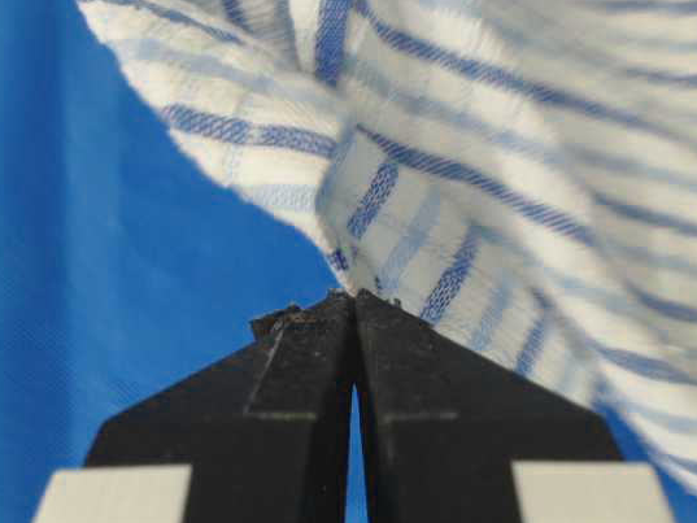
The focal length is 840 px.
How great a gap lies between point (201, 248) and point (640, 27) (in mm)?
164

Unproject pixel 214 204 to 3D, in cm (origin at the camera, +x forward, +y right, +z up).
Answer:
(27.4, -4.3, 1.8)

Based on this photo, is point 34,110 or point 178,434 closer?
point 178,434

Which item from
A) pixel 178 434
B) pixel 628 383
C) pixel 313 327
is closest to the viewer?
pixel 178 434

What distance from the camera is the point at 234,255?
0.888 ft

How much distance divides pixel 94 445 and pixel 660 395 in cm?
20.1

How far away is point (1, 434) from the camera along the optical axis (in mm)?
261

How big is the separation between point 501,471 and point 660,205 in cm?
22.1

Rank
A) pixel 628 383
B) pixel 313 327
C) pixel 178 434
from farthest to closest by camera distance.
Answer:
pixel 628 383
pixel 313 327
pixel 178 434

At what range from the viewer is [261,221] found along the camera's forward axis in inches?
10.72

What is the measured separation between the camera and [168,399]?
0.095 meters

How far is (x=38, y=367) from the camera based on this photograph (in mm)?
265

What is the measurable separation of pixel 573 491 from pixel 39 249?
0.230m

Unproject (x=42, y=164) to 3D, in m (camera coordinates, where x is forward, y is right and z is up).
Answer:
(0.277, -0.100, 0.032)

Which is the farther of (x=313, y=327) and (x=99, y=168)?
(x=99, y=168)

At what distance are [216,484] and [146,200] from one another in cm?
20.9

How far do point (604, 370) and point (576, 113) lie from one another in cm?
8.9

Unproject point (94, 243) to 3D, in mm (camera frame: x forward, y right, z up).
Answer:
(272, -82, 6)

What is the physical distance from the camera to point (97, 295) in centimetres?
26.9

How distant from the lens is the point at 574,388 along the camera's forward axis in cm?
9.9

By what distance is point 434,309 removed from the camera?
24.2 cm

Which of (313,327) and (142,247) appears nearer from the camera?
(313,327)

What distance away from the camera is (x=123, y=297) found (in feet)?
0.883
